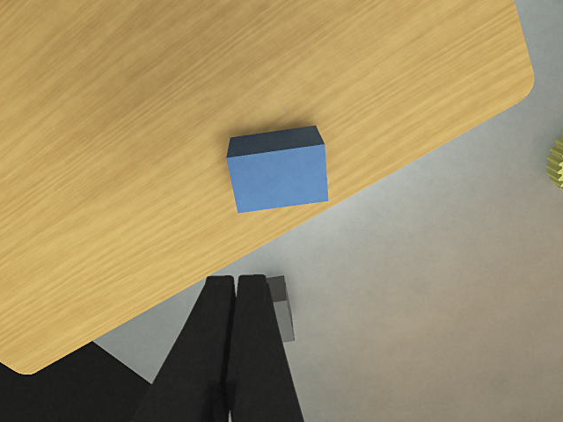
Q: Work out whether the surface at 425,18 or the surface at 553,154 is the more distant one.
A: the surface at 553,154
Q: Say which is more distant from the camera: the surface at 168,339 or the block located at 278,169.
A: the surface at 168,339
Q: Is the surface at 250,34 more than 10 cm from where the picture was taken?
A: yes
